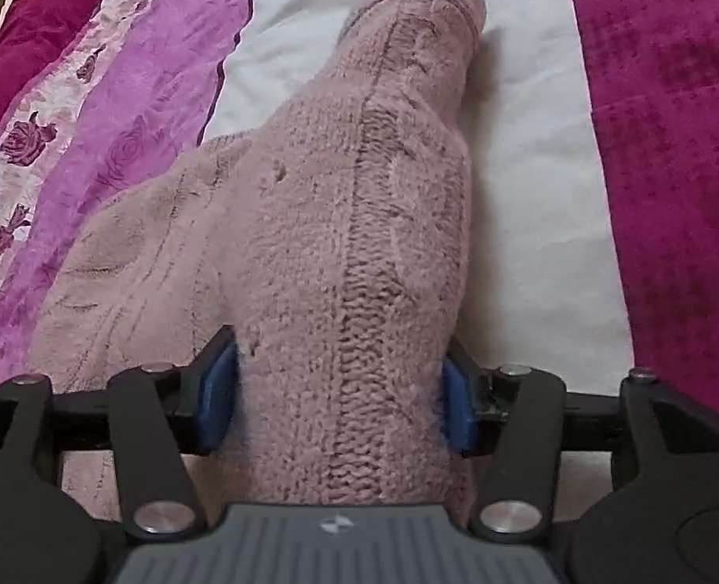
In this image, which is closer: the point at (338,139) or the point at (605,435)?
That's the point at (605,435).
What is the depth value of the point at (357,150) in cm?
It's roughly 14.2 cm from the lens.
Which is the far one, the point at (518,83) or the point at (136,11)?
It would be the point at (136,11).
